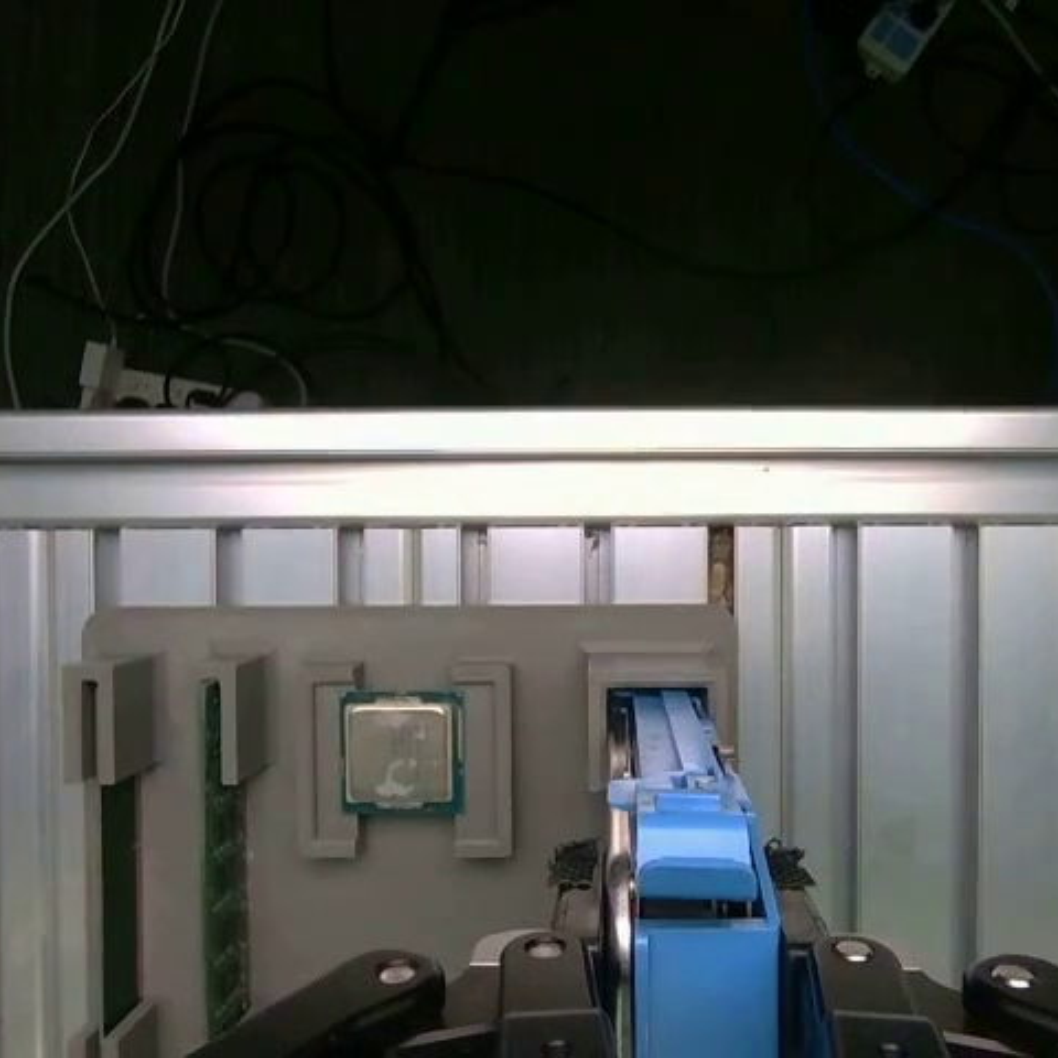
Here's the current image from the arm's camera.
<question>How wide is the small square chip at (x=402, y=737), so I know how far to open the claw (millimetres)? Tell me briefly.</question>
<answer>The small square chip at (x=402, y=737) has a width of 36 millimetres.</answer>
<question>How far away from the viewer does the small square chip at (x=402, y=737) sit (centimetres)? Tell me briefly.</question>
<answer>The camera is separated from the small square chip at (x=402, y=737) by 25.9 centimetres.</answer>
